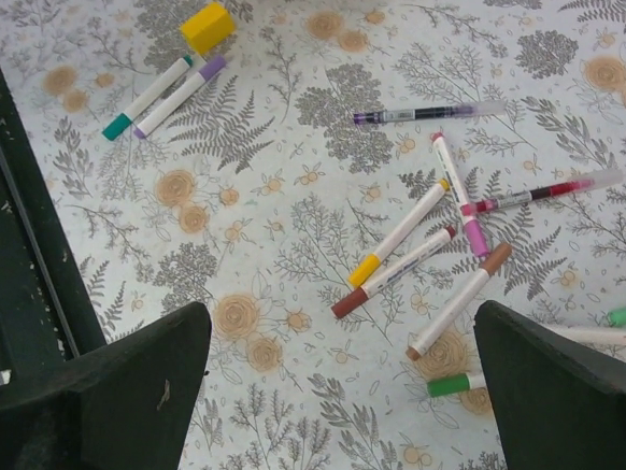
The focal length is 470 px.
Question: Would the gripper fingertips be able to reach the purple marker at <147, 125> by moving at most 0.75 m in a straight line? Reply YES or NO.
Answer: YES.

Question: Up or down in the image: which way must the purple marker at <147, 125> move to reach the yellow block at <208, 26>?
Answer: up

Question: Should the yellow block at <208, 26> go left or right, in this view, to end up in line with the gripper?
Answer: right

